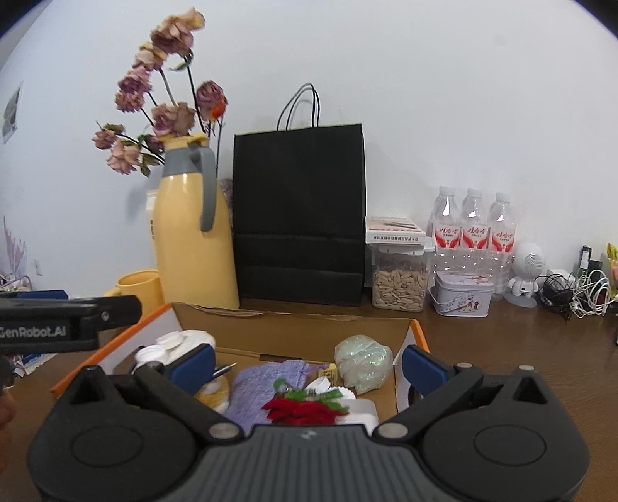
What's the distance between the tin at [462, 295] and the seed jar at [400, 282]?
Roughly 11.5 centimeters.
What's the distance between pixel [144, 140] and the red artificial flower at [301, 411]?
Roughly 60.7 centimeters.
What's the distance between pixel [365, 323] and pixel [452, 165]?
Roughly 40.2 centimeters.
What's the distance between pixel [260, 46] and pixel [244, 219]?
Roughly 42.8 centimeters.
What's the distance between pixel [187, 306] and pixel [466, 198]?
Roughly 54.2 centimeters.
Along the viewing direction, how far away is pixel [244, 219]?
Roughly 53.5 centimeters.
